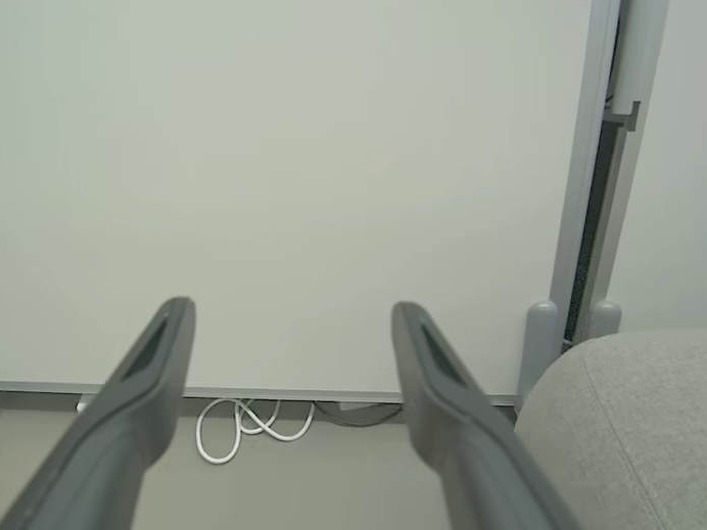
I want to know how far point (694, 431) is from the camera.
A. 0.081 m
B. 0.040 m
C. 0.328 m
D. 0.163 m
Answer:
C
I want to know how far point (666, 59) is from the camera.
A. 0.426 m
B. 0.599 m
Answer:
B
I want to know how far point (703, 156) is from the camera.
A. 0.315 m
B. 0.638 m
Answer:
B
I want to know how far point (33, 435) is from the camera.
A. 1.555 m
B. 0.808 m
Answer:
B
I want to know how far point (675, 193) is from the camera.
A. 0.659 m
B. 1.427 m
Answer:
A
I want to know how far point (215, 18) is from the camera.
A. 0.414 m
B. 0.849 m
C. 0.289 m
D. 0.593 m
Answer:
D
